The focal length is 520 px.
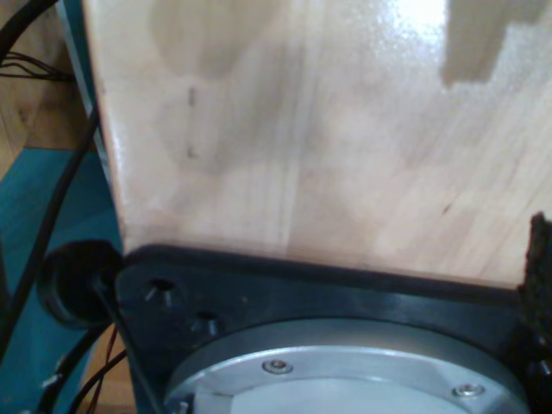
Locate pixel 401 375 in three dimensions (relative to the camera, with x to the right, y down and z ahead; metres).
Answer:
(0.035, 0.046, 0.147)

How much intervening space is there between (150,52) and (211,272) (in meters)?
0.060

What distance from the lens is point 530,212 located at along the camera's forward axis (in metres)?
0.122

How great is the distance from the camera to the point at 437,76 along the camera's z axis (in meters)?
0.100

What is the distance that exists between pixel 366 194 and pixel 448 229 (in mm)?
23

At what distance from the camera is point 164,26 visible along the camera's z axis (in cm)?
9.7

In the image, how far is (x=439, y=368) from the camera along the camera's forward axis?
0.468 feet

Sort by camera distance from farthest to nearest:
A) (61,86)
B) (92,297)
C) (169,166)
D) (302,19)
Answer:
(61,86), (92,297), (169,166), (302,19)

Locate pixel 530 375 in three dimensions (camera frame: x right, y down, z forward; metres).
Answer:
(0.075, 0.048, 0.155)

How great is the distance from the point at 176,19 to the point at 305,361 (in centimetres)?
9.5

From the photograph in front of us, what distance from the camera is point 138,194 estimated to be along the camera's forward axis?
0.127 m

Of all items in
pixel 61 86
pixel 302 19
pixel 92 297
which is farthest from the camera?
pixel 61 86

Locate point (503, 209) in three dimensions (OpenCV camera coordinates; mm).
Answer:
(53, 0, 122)

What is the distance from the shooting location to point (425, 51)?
97 mm

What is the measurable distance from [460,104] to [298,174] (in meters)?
0.037

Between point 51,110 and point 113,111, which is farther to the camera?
point 51,110

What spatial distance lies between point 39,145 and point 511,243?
1.353m

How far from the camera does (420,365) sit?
142mm

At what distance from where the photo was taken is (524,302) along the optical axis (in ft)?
0.430

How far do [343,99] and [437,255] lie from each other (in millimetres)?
53

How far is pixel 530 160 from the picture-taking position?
0.368 ft

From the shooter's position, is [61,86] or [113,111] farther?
[61,86]
